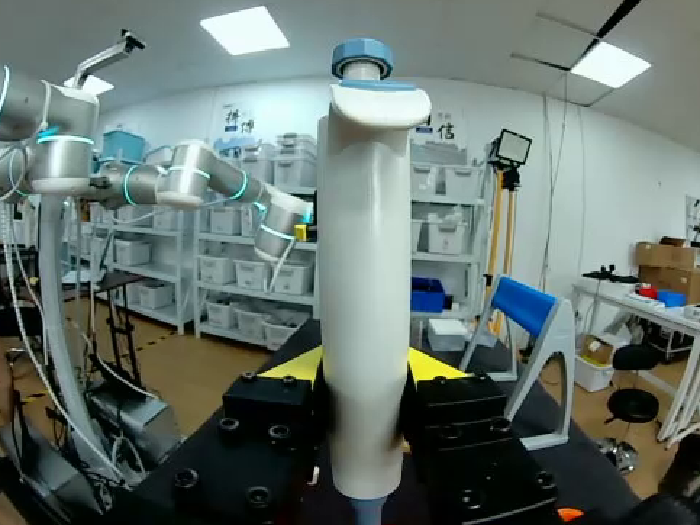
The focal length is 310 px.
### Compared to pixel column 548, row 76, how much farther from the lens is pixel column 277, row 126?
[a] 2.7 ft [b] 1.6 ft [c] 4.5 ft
[a] 2.7 ft

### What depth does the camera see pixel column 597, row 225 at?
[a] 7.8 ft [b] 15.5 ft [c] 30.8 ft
[a] 7.8 ft

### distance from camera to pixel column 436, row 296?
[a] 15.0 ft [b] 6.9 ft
[b] 6.9 ft

